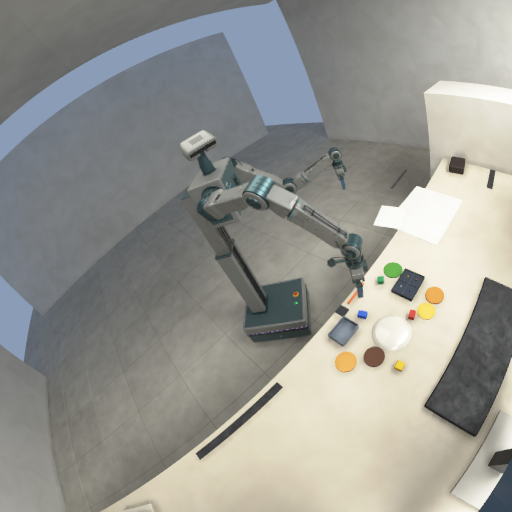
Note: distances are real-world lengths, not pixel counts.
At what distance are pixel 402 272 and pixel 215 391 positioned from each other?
1688 mm

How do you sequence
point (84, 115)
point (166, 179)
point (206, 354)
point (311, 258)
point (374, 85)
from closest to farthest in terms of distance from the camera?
point (206, 354)
point (311, 258)
point (374, 85)
point (84, 115)
point (166, 179)

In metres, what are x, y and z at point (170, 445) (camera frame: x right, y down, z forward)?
(-0.713, 1.581, 1.632)

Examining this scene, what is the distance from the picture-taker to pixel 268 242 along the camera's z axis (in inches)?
120.59

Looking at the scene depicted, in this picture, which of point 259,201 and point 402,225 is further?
point 402,225

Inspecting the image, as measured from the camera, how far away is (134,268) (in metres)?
3.981

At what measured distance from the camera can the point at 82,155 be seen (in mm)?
4085

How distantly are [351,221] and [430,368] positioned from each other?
2167mm

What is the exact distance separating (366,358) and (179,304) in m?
2.367

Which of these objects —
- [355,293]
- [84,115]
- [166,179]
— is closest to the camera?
[355,293]

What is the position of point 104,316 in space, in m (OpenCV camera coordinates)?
(-2.308, 0.922, 3.337)

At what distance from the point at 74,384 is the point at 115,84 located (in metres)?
5.506

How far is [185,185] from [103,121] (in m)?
2.480

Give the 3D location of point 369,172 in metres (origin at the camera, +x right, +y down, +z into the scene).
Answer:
(1.658, -1.220, 3.335)

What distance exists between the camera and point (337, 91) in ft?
12.396

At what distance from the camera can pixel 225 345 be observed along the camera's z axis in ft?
7.295

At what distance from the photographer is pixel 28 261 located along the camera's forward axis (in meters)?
3.952

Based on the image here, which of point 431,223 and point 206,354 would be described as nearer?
point 431,223

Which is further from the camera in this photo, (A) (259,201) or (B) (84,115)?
(B) (84,115)

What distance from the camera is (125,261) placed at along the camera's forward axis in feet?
14.210

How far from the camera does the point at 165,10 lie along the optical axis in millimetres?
1919

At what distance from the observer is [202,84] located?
16.487 ft

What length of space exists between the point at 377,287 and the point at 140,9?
3.349m
